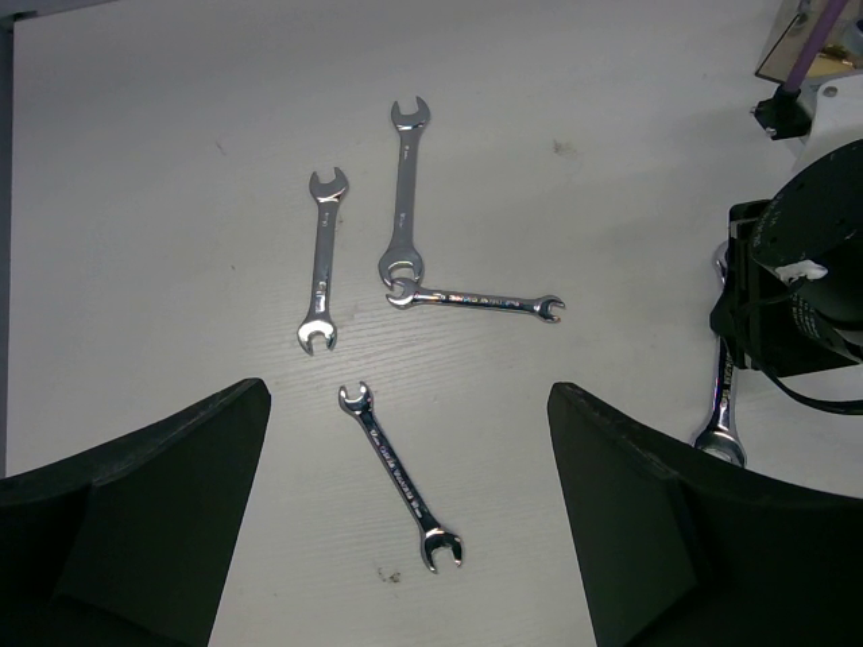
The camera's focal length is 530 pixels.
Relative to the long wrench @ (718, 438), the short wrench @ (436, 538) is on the left in the image.
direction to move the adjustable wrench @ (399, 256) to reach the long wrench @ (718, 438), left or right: right
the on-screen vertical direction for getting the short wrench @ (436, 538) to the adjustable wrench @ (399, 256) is up
